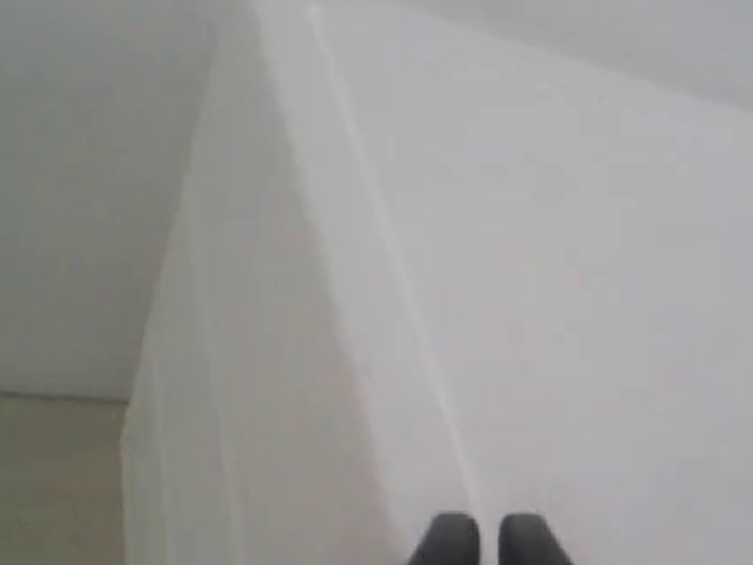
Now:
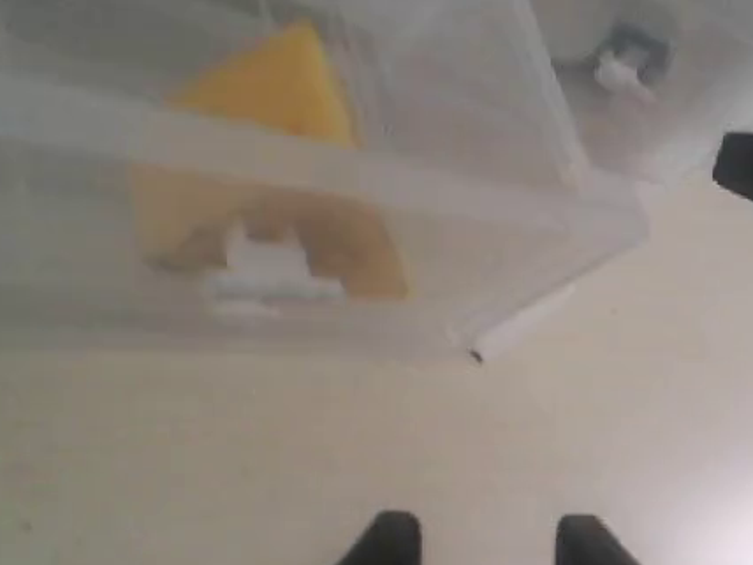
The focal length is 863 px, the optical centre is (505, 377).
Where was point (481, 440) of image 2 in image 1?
out of view
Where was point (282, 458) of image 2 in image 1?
out of view
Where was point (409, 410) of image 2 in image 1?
out of view
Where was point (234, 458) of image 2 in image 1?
out of view
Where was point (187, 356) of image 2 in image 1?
out of view
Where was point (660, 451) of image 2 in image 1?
out of view
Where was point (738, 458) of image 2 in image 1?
out of view
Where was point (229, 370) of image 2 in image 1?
out of view
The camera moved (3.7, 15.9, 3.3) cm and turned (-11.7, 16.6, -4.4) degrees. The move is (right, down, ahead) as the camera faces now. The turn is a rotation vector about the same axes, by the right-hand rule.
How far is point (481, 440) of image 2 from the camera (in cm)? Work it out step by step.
Same point in image 1: out of view, so can't triangulate
Depth by eye ≈ 44.8 cm
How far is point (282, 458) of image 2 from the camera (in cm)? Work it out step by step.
Same point in image 1: out of view, so can't triangulate
Depth by eye ≈ 36.2 cm
